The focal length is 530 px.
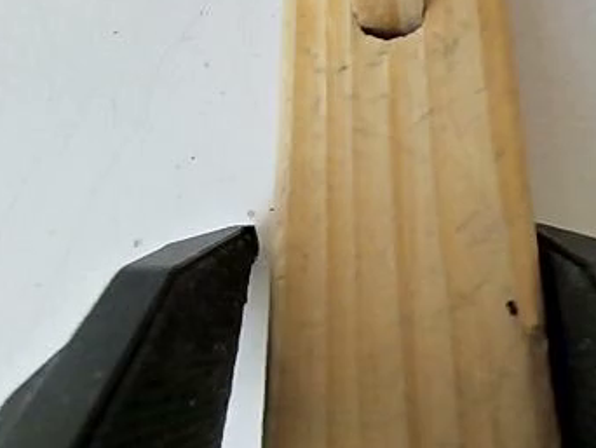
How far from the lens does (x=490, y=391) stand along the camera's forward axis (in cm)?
6.8

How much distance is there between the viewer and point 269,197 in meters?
0.110

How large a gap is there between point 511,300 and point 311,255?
0.030m

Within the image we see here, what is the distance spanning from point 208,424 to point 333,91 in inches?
2.16

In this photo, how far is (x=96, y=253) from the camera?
0.113 metres

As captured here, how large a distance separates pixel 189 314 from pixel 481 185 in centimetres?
4.6

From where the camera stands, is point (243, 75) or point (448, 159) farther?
point (243, 75)

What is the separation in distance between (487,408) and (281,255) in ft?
0.122

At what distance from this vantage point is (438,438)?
0.225 ft

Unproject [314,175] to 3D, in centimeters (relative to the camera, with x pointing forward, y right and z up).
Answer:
(8.5, 0.3, 0.8)

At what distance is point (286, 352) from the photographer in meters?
0.079

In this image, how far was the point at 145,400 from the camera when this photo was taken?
0.064 metres

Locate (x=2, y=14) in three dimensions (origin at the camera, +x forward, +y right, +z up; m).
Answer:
(0.137, -0.071, 0.051)

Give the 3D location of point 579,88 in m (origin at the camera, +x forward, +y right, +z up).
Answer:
(0.100, 0.057, 0.028)

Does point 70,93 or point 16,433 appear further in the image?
point 70,93

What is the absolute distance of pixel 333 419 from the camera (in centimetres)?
7.3

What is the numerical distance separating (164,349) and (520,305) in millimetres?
47

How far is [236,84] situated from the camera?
0.394 ft

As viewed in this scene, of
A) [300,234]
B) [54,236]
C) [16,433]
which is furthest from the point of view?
[54,236]

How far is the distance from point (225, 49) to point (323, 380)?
0.268 ft

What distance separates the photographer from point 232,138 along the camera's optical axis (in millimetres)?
116

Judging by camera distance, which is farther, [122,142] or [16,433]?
[122,142]

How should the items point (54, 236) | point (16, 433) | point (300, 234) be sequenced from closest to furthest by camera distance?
point (16, 433)
point (300, 234)
point (54, 236)
